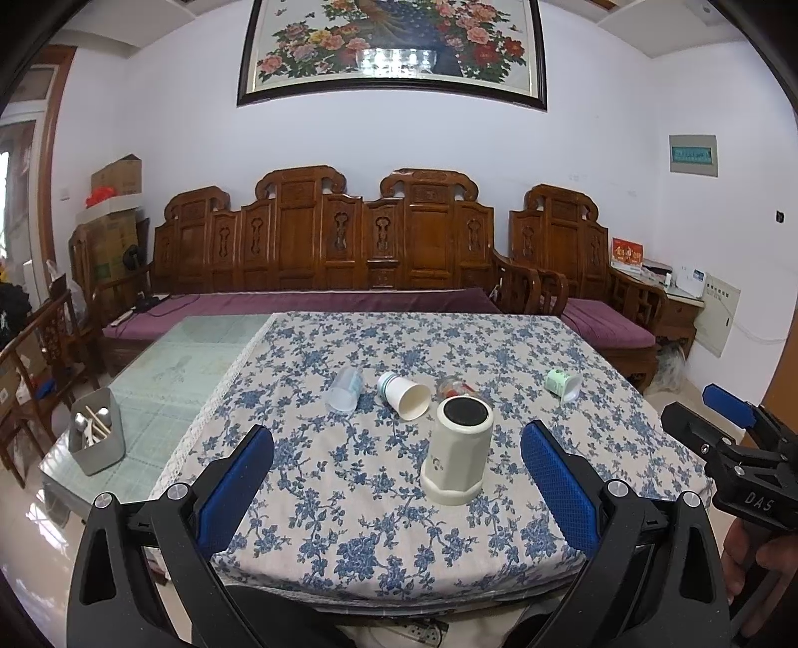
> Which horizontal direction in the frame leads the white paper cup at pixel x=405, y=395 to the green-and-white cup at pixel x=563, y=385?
Right
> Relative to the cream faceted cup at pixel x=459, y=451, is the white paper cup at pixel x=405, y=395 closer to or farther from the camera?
Farther
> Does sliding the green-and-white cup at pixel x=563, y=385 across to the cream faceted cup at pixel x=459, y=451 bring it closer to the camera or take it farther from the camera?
Closer
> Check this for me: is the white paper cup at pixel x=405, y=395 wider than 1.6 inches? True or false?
True
